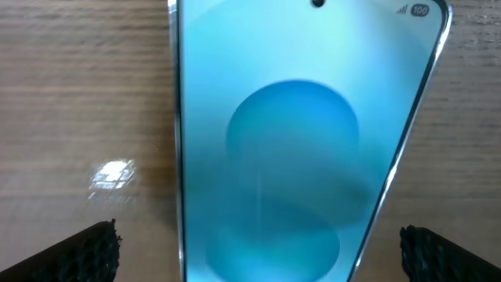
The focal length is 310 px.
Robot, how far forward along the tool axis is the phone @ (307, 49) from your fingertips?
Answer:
Approx. 1.4 cm.
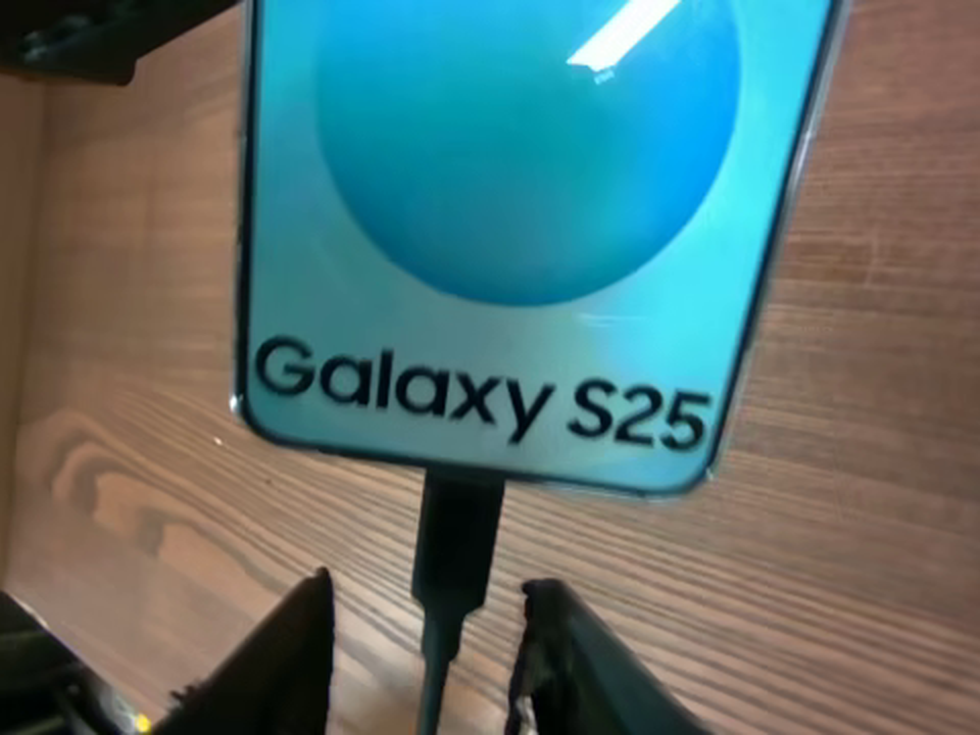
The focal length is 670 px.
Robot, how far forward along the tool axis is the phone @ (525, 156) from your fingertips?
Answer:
Approx. 0.9 cm.
